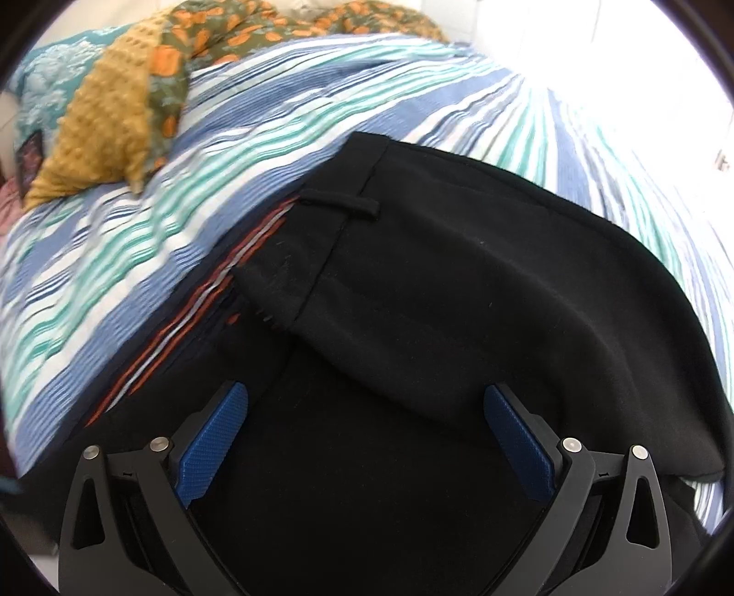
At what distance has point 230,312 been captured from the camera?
124 millimetres

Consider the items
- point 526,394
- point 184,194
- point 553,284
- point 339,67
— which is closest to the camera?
point 526,394

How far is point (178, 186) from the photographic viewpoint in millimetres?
175

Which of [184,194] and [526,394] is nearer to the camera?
[526,394]

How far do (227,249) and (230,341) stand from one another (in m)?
0.058

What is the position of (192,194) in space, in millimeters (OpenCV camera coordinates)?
(-127, -80, 169)

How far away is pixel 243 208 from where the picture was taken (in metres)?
0.161

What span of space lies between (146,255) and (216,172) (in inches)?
3.48

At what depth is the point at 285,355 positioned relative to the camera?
0.115 meters

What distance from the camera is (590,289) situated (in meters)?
0.134

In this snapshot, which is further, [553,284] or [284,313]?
[553,284]

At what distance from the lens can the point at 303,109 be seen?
0.256 metres

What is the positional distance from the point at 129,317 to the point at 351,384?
0.408 ft

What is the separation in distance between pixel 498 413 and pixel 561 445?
3.3cm

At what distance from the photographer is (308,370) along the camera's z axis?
0.371 feet

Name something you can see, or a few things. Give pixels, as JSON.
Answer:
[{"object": "teal patterned pillow", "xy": [46, 87]}, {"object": "mustard knobbly cushion", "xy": [106, 119]}]

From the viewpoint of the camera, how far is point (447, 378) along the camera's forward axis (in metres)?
0.108

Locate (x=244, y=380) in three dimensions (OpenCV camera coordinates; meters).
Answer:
(-0.050, 0.032, 0.108)
